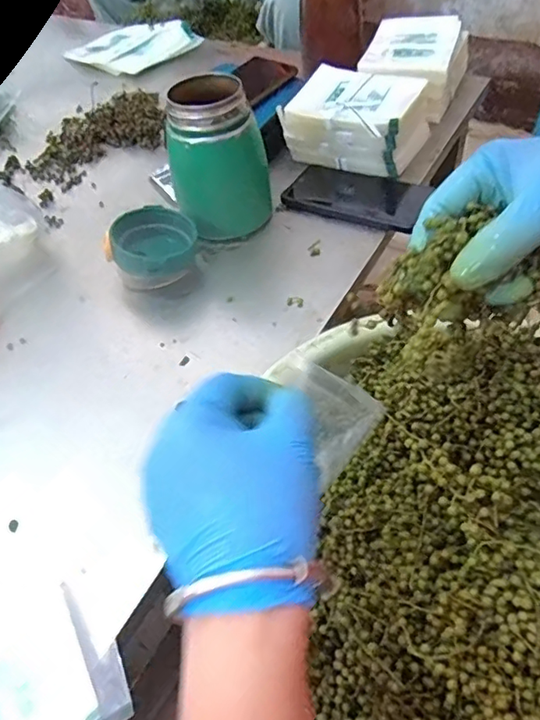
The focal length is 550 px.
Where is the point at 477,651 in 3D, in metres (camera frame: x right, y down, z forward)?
(0.109, 0.154, 0.289)

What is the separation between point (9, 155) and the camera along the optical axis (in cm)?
77.9

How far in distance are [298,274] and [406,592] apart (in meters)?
0.34

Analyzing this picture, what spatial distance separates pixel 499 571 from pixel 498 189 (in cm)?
20.3

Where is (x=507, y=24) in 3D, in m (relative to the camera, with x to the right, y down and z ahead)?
(0.581, -0.820, 1.341)

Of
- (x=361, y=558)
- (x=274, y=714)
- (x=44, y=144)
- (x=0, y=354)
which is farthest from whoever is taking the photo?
(x=44, y=144)

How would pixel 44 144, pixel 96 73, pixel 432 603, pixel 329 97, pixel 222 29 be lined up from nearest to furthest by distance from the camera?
1. pixel 432 603
2. pixel 329 97
3. pixel 44 144
4. pixel 96 73
5. pixel 222 29

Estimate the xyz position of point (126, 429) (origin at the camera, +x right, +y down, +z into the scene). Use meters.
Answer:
(-0.124, 0.060, 0.473)

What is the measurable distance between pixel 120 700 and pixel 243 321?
12.94 inches

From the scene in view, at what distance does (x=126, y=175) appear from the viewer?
0.72 metres

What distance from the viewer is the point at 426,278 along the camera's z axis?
10.62 inches

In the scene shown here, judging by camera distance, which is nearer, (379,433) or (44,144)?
(379,433)

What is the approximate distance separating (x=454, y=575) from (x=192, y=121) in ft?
1.49

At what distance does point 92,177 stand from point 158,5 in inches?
26.27

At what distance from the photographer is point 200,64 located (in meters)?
0.89

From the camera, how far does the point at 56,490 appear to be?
44.3 centimetres

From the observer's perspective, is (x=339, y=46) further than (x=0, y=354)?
Yes

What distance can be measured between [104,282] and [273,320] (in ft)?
0.65

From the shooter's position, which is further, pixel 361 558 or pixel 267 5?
pixel 267 5

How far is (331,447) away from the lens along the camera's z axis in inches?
10.12

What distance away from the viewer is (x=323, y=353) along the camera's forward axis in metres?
0.47

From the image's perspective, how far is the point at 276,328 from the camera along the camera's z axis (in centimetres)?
52.7

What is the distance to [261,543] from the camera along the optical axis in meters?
0.21
